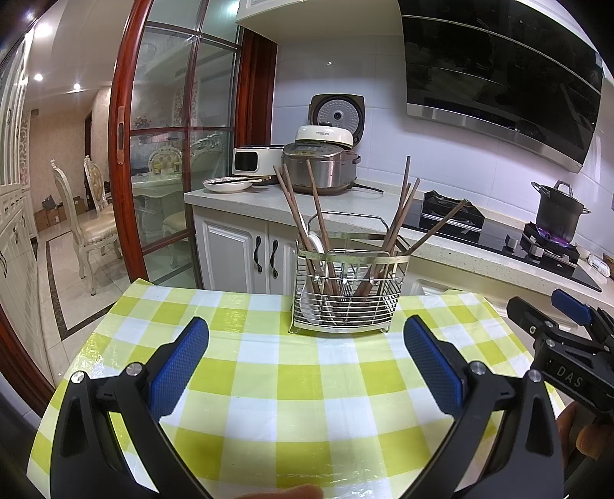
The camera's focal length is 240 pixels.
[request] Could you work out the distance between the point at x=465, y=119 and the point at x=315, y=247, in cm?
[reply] 87.8 centimetres.
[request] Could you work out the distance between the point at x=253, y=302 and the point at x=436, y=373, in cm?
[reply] 36.8 centimetres.
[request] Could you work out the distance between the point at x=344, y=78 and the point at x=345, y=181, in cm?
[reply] 57.7 centimetres.
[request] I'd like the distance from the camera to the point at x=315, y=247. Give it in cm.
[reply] 33.0 centimetres.
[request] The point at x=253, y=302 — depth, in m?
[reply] 0.409 metres.
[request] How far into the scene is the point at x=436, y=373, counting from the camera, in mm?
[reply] 73 millimetres.
